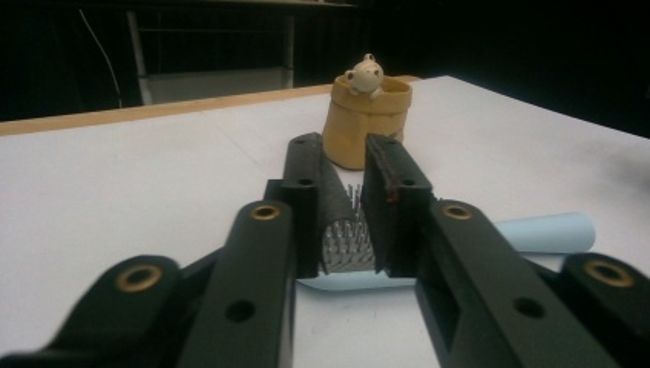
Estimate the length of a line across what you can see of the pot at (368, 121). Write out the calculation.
True size: about 9.8 cm
Edges: (355, 169), (378, 64)
Apparent size = sqrt((378 - 355)^2 + (169 - 64)^2) = 107 px
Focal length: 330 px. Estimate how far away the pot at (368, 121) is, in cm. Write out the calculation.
Distance = focal length * true size / apparent size = 330 * 9.8 / 107 = 30.2 cm
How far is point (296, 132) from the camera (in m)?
0.397
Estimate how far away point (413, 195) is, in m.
0.084
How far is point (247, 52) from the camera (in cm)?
180.2
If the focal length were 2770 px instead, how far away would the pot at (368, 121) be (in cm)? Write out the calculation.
Distance = focal length * true size / apparent size = 2770 * 9.8 / 107 = 253.7 cm
